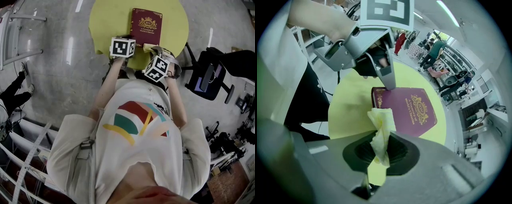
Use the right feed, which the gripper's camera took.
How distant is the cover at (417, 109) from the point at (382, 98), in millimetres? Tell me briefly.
The distance from the point at (382, 98) to the cover at (417, 109) is 108 mm.
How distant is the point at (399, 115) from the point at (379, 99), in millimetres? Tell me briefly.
The distance from the point at (379, 99) to the point at (399, 115) is 62 mm.
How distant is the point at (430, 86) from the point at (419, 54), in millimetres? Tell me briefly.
The distance from the point at (419, 54) to the point at (430, 86) is 3748 mm.
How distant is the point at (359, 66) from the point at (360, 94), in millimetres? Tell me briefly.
The distance from the point at (360, 94) to the point at (359, 66) is 92 mm.
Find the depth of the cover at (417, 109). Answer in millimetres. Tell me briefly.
The z-distance from the camera to the cover at (417, 109) is 164 mm.
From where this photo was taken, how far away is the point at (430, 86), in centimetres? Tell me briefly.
From where the picture was taken, the point at (430, 86) is about 36.3 cm away.
